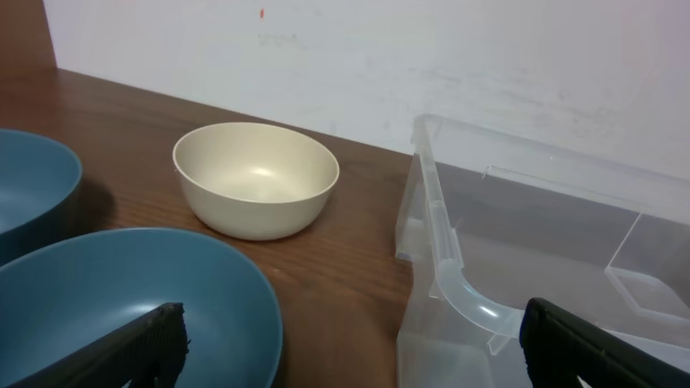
### How far is the plain white wall at x=355, y=53 from me, looking through this camera?
approximately 0.539 meters

### i need the depth for point x=490, y=91
approximately 0.543 meters

### Find the difference in distance from the camera, point x=332, y=62 versus point x=264, y=299.
approximately 0.309 meters

### What's the z-distance of point x=588, y=75 from the camera?
approximately 0.514 meters

### Checking: how far is point x=247, y=264 from my camera right now?
approximately 0.257 meters

### Range to point x=7, y=182?
approximately 0.328 meters

### how far is point x=244, y=125 from the plain white wall at x=355, y=53 in real life
approximately 0.223 meters

### Say how far point x=332, y=62 is from point x=264, y=299.
approximately 0.417 meters

